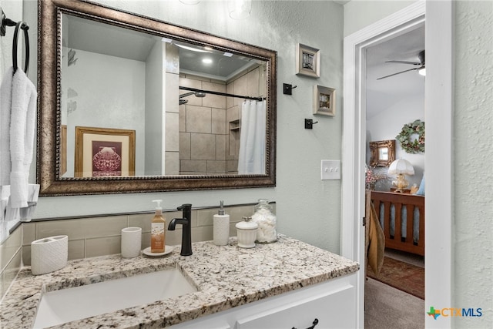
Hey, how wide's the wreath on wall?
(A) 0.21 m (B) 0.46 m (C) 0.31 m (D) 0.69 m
B
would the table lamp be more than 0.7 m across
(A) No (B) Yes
A
